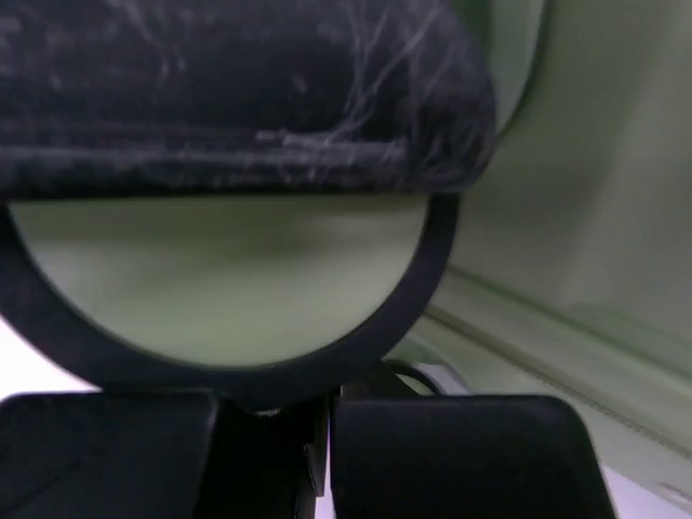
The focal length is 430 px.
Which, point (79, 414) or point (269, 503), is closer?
point (79, 414)

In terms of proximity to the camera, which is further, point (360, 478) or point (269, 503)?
point (269, 503)

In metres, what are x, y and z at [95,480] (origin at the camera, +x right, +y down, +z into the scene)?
(-0.018, 0.016, 0.030)

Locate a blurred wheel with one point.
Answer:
(217,271)

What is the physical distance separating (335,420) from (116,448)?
16 mm

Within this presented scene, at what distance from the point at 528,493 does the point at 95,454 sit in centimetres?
3.1

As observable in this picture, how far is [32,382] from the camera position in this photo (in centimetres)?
30.7

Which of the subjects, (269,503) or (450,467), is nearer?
(450,467)

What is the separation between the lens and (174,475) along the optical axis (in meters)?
0.030

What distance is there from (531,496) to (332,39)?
0.129 feet

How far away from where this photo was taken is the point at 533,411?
0.033m

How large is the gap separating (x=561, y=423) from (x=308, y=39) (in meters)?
0.038

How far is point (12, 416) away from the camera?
0.109 ft

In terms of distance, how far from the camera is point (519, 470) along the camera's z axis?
3.0cm

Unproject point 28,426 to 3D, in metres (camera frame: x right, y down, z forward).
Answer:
(-0.025, 0.013, 0.033)

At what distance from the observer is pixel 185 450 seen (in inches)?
1.24

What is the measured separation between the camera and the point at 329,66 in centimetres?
3.8

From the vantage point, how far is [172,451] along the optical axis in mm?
31
